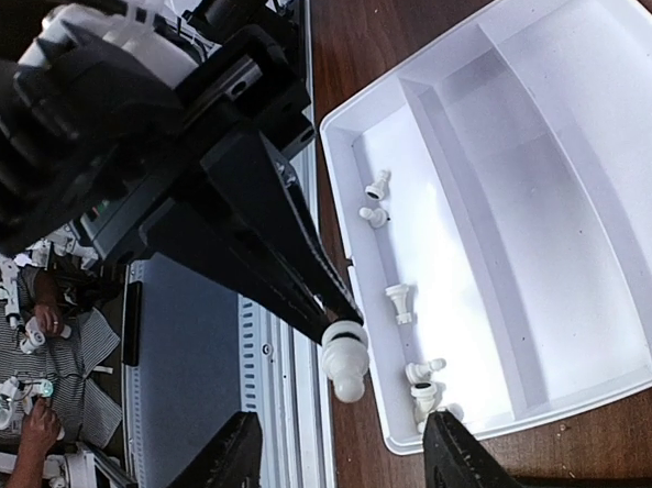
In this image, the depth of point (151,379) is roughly 0.552 m.
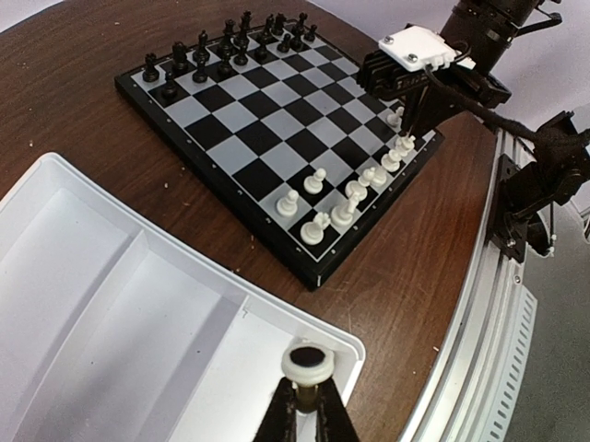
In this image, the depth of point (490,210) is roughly 0.358 m.
